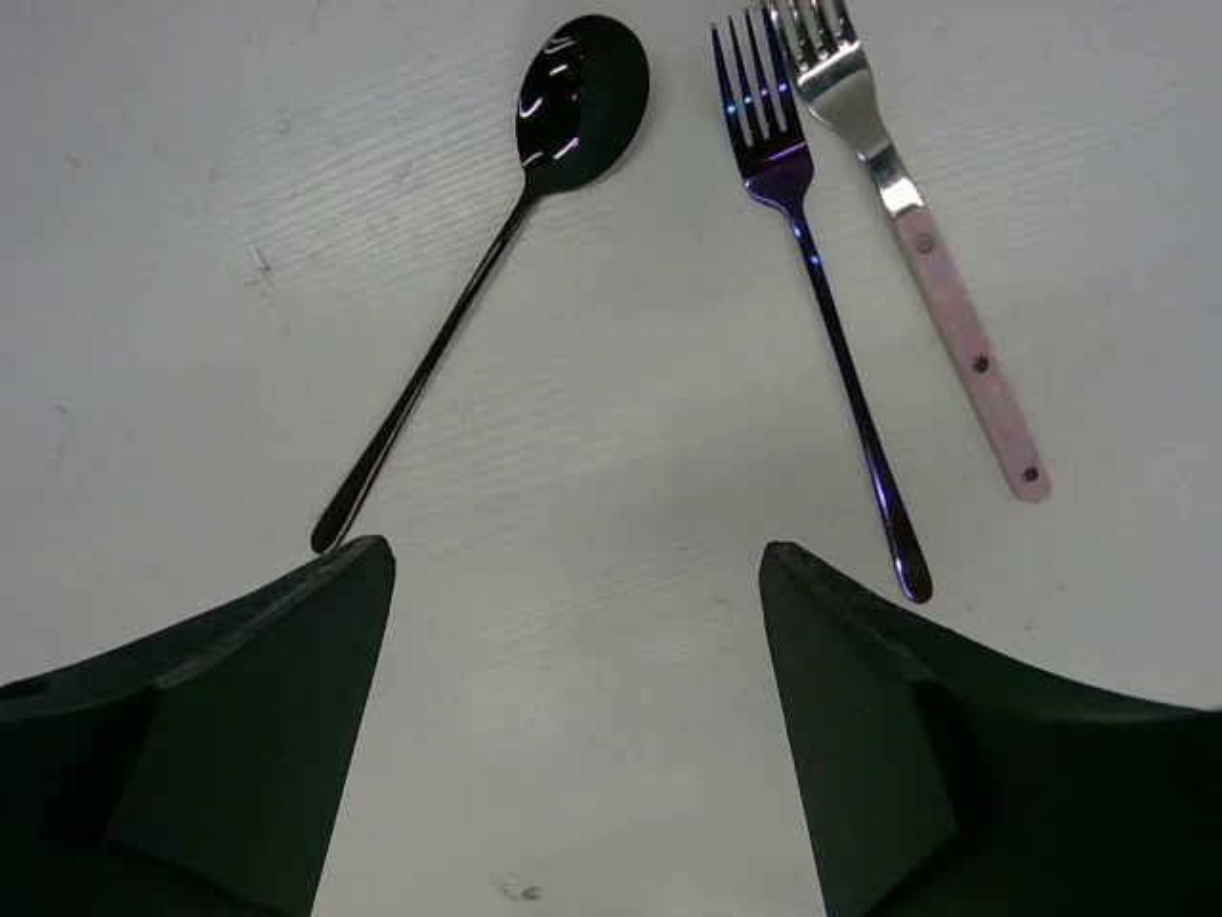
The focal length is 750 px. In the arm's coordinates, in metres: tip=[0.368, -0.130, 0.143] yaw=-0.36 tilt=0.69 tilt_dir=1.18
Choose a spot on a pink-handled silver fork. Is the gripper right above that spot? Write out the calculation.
Pink-handled silver fork: pixel (825, 56)
Going straight down, the gripper lands at: (583, 453)
Offset right in the picture ≈ 0.078 m
Offset up in the picture ≈ 0.130 m
Picture right, in the arm's axes = (cos(yaw), sin(yaw)) = (cos(-0.36), sin(-0.36)) = (0.936, -0.352)
Picture up, in the arm's axes = (-sin(yaw), cos(yaw)) = (0.352, 0.936)
Move = offset right × picture right + offset up × picture up = 0.078 × (0.936, -0.352) + 0.130 × (0.352, 0.936) = (0.119, 0.094) m
Target = tip + move = (0.368, -0.130) + (0.119, 0.094) = (0.487, -0.036) m
Length of the move = √(0.119² + 0.094²) = 0.152 m
Lined up (within 0.02 m)? 0.152 ≥ 0.02, so no
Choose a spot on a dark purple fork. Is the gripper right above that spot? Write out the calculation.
Dark purple fork: pixel (770, 144)
Going straight down, the gripper lands at: (583, 453)
Offset right in the picture ≈ 0.062 m
Offset up in the picture ≈ 0.103 m
Picture right, in the arm's axes = (cos(yaw), sin(yaw)) = (cos(-0.36), sin(-0.36)) = (0.936, -0.352)
Picture up, in the arm's axes = (-sin(yaw), cos(yaw)) = (0.352, 0.936)
Move = offset right × picture right + offset up × picture up = 0.062 × (0.936, -0.352) + 0.103 × (0.352, 0.936) = (0.094, 0.075) m
Target = tip + move = (0.368, -0.130) + (0.094, 0.075) = (0.462, -0.055) m
Length of the move = √(0.094² + 0.075²) = 0.120 m
Lined up (within 0.02 m)? 0.120 ≥ 0.02, so no
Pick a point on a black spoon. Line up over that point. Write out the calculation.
Black spoon: pixel (583, 100)
Going straight down, the gripper lands at: (583, 453)
Offset right in the picture ≈ 0.001 m
Offset up in the picture ≈ 0.114 m
Picture right, in the arm's axes = (cos(yaw), sin(yaw)) = (cos(-0.36), sin(-0.36)) = (0.936, -0.352)
Picture up, in the arm's axes = (-sin(yaw), cos(yaw)) = (0.352, 0.936)
Move = offset right × picture right + offset up × picture up = 0.001 × (0.936, -0.352) + 0.114 × (0.352, 0.936) = (0.041, 0.106) m
Target = tip + move = (0.368, -0.130) + (0.041, 0.106) = (0.409, -0.024) m
Length of the move = √(0.041² + 0.106²) = 0.114 m
Already lined up (within 0.02 m)? 0.114 ≥ 0.02, so no
